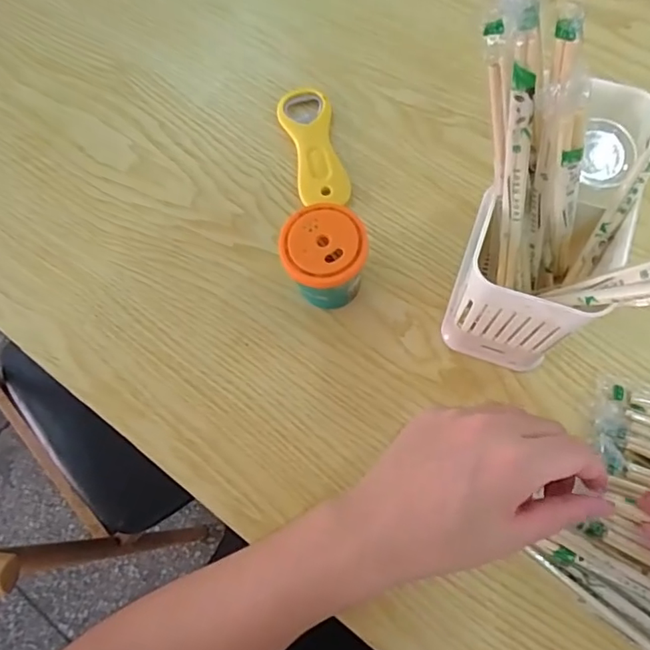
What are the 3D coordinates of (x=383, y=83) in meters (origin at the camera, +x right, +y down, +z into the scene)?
(0.052, -0.217, 0.475)

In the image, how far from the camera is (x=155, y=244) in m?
0.446

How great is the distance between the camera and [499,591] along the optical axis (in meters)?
0.348

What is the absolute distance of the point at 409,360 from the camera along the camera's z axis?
0.397 meters

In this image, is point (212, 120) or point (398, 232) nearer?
point (398, 232)

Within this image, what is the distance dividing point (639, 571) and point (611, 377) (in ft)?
0.420

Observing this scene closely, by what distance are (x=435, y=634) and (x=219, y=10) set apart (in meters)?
0.565

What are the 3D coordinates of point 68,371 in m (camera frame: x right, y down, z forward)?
(-0.203, 0.037, 0.420)

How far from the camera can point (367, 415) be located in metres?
0.389

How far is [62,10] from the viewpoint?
0.546 m

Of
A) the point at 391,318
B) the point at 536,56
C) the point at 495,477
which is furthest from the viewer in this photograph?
the point at 391,318

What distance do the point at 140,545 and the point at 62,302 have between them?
473mm

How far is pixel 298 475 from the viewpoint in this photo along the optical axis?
0.378 metres

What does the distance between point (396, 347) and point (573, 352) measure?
130mm

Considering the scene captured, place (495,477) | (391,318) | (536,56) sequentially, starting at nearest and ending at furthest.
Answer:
(536,56) < (495,477) < (391,318)

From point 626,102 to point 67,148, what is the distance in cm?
45.0

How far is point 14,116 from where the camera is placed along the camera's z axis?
50.2 centimetres

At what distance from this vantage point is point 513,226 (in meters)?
0.301

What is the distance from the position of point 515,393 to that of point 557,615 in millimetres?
144

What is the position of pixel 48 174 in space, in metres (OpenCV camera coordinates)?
(-0.250, -0.136, 0.479)

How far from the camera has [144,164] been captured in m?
0.473

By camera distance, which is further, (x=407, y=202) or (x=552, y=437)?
(x=407, y=202)

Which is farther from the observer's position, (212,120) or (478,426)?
(212,120)
